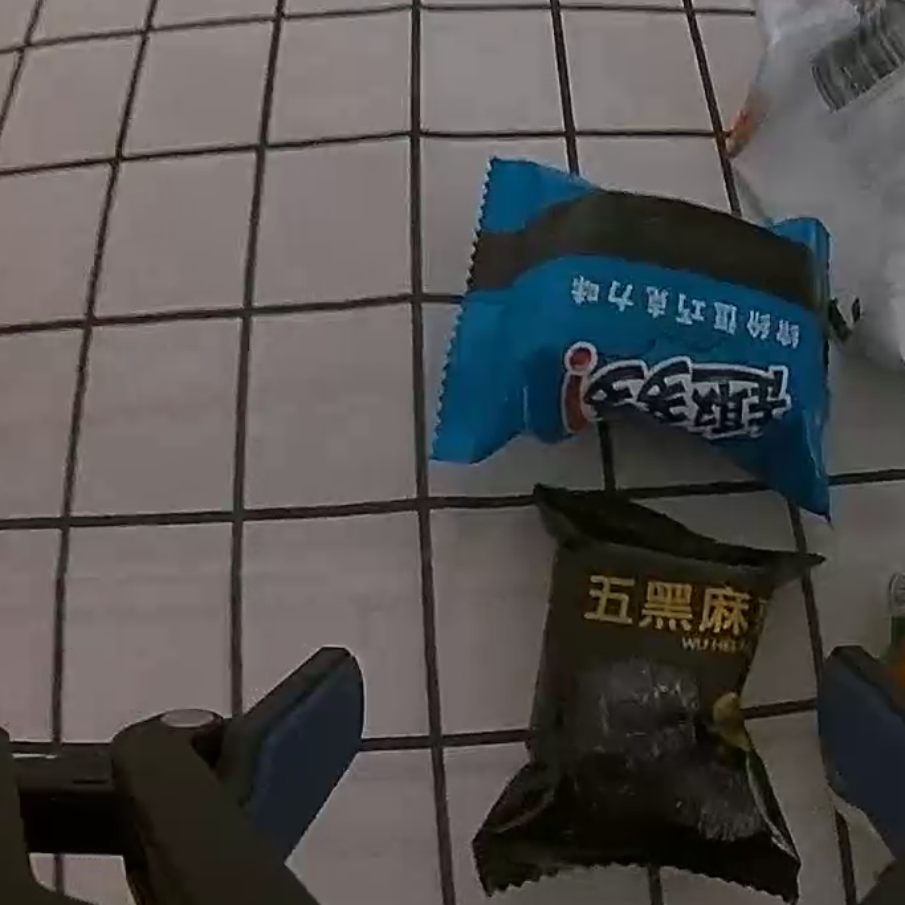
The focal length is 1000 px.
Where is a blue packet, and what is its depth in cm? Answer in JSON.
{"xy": [638, 342], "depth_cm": 17.0}
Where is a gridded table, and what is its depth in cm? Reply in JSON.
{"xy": [141, 104], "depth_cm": 22.4}
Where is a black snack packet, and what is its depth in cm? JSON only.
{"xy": [651, 713], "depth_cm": 14.9}
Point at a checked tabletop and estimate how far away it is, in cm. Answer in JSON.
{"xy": [74, 77], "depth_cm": 22.5}
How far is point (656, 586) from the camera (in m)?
0.156
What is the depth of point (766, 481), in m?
0.189
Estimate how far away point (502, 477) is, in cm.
19.6
